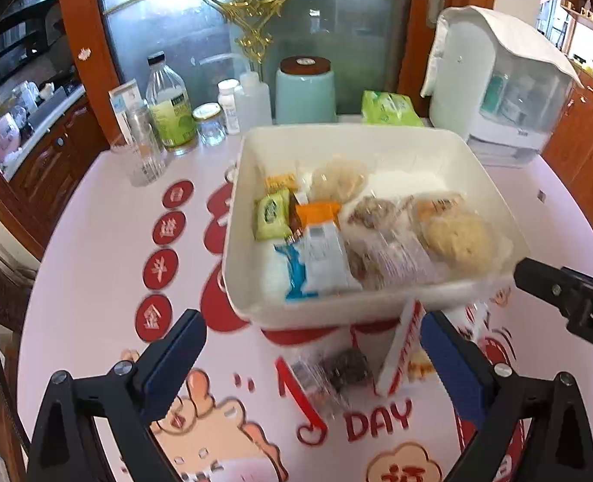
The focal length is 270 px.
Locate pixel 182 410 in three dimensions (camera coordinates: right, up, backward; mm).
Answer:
(-120, -174, -215)

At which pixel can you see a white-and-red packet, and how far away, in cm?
(399,347), 20.2 cm

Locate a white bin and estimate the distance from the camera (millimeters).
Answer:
[243, 274], 261 millimeters

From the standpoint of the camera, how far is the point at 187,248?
33.0cm

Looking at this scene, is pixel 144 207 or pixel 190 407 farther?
pixel 144 207

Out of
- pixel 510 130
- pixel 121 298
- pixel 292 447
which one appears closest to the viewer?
pixel 292 447

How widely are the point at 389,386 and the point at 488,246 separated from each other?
0.166 metres

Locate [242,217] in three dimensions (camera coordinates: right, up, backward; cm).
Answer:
(-5.7, 2.4, -27.6)

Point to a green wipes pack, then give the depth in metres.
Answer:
(390, 108), 0.389 metres

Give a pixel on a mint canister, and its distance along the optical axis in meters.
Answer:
(306,88), 0.374 meters

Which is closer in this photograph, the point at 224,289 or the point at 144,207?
the point at 224,289

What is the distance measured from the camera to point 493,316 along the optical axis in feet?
0.829

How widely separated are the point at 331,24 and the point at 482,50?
0.922 ft

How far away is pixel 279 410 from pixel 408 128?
0.380m

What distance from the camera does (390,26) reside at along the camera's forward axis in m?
0.378

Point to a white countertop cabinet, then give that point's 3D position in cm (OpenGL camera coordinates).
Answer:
(498, 88), at (35.5, 27.2, -31.0)

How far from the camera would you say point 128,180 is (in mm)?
423

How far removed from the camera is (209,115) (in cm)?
41.4

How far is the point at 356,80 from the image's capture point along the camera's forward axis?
48.8cm

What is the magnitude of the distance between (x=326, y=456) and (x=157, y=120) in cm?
52.9

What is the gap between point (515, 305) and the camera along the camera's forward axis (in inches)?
10.05

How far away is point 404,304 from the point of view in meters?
0.214
